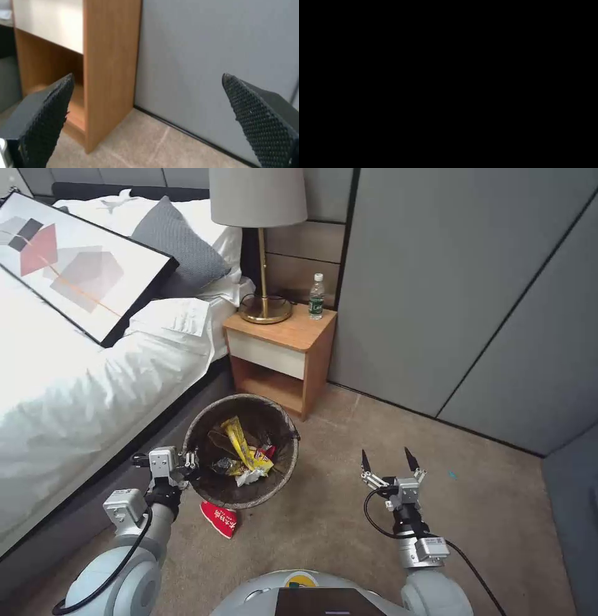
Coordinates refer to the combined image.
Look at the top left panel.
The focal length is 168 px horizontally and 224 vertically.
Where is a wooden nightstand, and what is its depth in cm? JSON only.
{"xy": [105, 38], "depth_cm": 58.0}
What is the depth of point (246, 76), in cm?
59.9
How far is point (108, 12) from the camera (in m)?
0.562
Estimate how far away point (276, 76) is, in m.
0.554
